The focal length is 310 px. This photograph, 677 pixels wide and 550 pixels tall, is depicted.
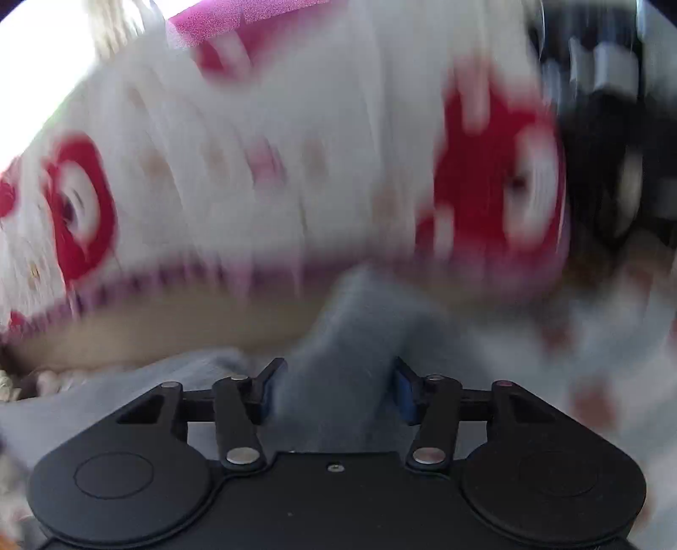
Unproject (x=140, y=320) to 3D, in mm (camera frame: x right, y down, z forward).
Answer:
(-318, 46, 442)

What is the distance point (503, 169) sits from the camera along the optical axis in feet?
0.92

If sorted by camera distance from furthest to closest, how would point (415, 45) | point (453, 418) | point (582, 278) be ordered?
1. point (582, 278)
2. point (415, 45)
3. point (453, 418)

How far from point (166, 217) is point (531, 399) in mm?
398

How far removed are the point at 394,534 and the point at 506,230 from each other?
0.34 metres

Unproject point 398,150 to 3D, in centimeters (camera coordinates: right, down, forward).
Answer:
(7.1, -15.2, 30.1)

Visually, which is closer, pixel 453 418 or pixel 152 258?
pixel 453 418

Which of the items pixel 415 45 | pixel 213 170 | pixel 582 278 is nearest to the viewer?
pixel 415 45

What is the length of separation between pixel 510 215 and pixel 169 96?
1.355ft

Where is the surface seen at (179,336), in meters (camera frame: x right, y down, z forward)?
(-0.251, 0.071, 0.461)

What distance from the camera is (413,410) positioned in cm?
8.7

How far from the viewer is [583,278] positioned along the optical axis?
0.40m

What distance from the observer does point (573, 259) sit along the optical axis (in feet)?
1.44

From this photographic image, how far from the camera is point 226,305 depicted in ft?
1.40

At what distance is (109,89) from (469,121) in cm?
44.5

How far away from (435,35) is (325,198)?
9.06 inches

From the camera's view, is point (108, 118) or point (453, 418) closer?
point (453, 418)

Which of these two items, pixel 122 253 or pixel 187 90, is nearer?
pixel 187 90

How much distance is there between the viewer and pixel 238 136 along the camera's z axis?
0.29m

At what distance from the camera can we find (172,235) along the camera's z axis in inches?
13.91

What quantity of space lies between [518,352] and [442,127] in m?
0.29

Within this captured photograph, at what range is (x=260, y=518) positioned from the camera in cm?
3.9

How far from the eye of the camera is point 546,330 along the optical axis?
0.36m
